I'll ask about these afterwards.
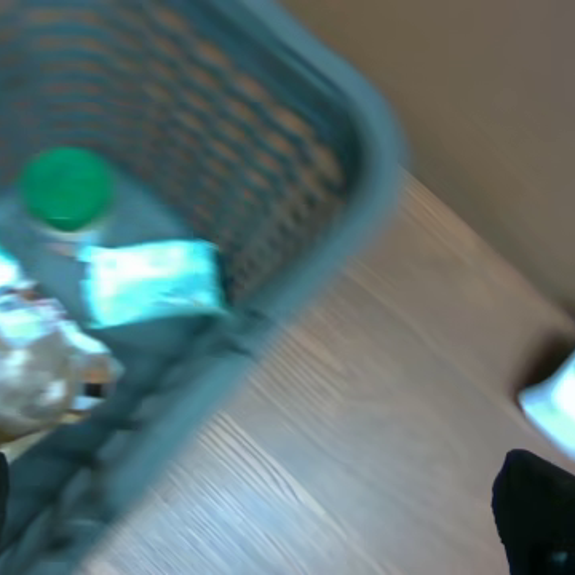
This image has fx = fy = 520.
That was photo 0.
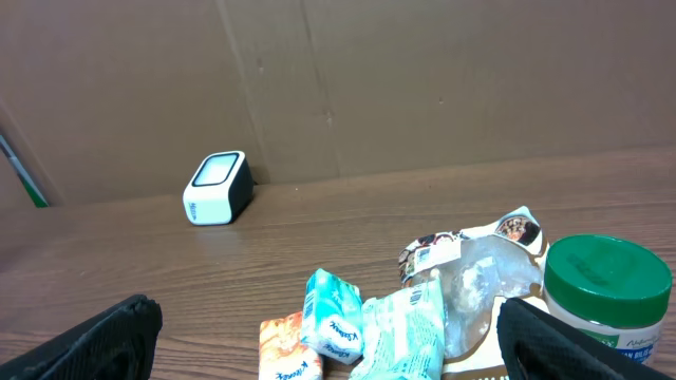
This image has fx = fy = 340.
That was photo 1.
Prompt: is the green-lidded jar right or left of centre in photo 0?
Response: Left

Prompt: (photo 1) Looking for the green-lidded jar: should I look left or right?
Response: Right

